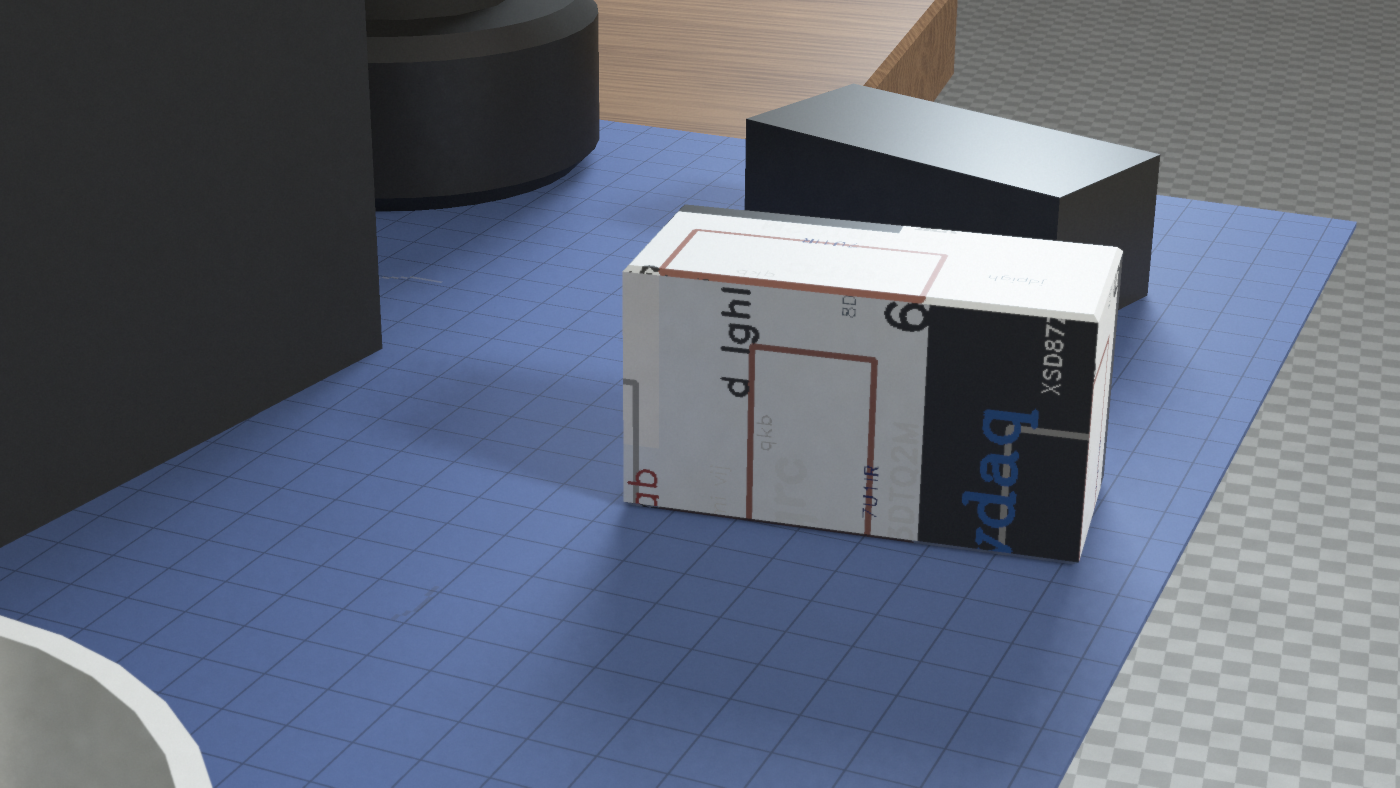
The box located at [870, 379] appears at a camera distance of 0.31 m.
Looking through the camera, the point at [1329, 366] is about 2.34 m away.
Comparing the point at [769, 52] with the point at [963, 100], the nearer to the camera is the point at [769, 52].
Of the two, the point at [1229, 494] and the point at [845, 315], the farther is the point at [1229, 494].
